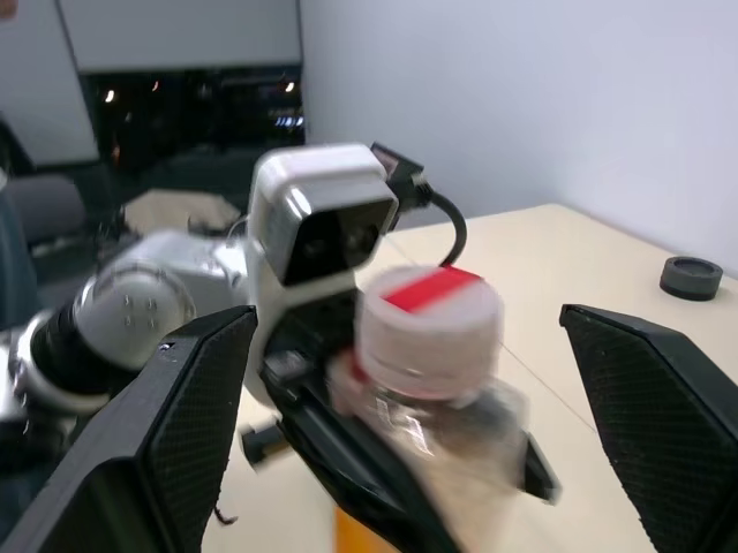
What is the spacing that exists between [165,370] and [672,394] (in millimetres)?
78

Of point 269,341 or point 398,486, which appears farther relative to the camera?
point 269,341

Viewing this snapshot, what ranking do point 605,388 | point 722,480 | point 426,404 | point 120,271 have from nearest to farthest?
point 722,480, point 605,388, point 426,404, point 120,271

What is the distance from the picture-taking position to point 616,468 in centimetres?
8.4

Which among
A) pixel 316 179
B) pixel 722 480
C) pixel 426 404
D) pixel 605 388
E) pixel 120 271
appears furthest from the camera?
pixel 120 271

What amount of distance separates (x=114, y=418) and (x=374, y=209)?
10.9cm

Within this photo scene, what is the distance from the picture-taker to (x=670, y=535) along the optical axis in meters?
0.069

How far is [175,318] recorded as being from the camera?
0.725 ft

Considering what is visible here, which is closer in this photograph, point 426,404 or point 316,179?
point 426,404

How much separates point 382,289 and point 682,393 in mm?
69

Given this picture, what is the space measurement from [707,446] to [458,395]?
0.055 metres

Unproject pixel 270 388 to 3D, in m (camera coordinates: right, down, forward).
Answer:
(-0.031, 0.038, 0.154)

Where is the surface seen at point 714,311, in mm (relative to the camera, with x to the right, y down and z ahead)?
(411, 39, 522)

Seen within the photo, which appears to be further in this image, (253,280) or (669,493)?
(253,280)

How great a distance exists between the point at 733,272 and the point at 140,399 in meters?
0.739

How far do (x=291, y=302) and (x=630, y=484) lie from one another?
0.122 m

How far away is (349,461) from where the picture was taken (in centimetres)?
11.7

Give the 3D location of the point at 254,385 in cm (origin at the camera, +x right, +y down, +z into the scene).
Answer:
(-4.4, 4.4, 18.6)

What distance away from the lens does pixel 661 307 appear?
0.535 m

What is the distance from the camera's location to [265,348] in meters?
0.173

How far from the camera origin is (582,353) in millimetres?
96

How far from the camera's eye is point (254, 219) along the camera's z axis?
0.519 feet

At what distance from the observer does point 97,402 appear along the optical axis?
25.6cm
